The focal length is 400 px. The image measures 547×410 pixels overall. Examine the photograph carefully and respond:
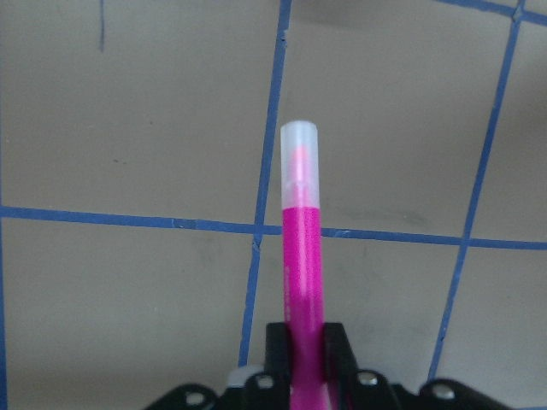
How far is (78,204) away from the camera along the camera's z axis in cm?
36.5

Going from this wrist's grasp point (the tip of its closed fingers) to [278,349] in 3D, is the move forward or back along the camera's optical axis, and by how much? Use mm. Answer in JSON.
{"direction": "back", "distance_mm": 25}

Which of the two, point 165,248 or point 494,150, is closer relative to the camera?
point 165,248

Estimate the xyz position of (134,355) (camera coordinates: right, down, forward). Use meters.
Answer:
(-0.145, 0.156, 0.411)

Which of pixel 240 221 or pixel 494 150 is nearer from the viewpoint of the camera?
pixel 240 221

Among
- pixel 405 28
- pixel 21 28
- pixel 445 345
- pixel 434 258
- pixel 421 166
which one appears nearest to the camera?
pixel 21 28

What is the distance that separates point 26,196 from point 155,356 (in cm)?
20.2

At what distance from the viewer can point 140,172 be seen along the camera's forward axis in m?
0.37

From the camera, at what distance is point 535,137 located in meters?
0.44

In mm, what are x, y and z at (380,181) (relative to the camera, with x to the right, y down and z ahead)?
(110, -25, 416)

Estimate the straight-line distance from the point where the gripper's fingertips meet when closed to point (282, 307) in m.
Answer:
0.27

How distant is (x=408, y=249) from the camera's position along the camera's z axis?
0.44 m

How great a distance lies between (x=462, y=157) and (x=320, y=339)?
0.35 m

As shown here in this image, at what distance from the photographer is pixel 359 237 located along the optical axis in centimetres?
42.7

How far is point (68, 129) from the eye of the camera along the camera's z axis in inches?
13.72

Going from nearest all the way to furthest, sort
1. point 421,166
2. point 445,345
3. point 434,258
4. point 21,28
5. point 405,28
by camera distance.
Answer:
point 21,28
point 405,28
point 421,166
point 434,258
point 445,345

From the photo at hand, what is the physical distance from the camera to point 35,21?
32.5 cm

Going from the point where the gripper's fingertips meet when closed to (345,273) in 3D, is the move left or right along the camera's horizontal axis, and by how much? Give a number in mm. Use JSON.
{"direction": "right", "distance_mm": 65}

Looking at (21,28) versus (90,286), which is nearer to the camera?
(21,28)

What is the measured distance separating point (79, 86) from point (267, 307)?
0.918 ft

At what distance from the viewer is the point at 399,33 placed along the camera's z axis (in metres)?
0.38

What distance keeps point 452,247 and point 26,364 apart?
465 millimetres

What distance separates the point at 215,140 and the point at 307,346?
262mm

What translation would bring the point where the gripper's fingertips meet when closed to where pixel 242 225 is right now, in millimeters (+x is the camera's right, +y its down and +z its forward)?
(-45, -38, 239)

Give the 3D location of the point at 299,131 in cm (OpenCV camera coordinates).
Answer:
(1.0, -3.2, 17.1)

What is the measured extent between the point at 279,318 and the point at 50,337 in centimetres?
23.0

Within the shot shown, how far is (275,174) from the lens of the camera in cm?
39.3
